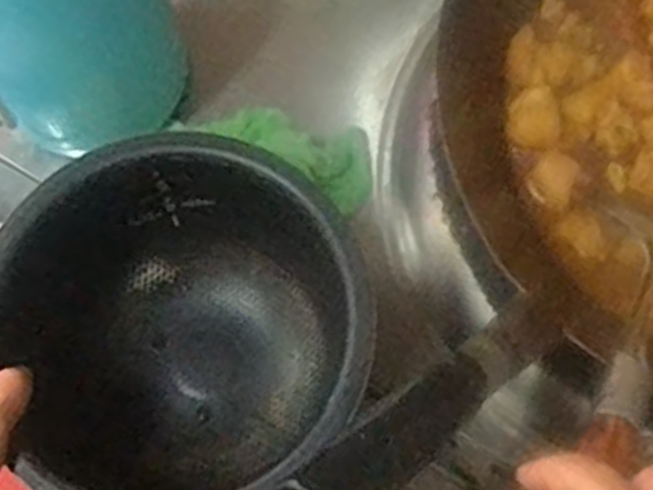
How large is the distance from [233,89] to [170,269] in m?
0.319

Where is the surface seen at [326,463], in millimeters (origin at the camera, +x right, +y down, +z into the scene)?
(0, 92, 381)

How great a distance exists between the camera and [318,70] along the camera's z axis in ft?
3.022

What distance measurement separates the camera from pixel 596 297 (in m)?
0.565

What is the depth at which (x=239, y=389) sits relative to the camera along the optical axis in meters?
0.624

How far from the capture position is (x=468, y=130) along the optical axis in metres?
0.622

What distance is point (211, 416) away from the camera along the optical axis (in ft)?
2.044

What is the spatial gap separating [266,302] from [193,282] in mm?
52

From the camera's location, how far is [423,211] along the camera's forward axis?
0.668 m

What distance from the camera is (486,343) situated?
46.4 centimetres

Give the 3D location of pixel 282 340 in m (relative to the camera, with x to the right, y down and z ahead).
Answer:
(-0.030, 0.066, 0.624)

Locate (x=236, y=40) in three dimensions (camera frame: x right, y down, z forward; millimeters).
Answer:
(-84, -189, 888)

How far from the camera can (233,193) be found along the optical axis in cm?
62.9

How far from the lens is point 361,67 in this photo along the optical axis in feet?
3.030
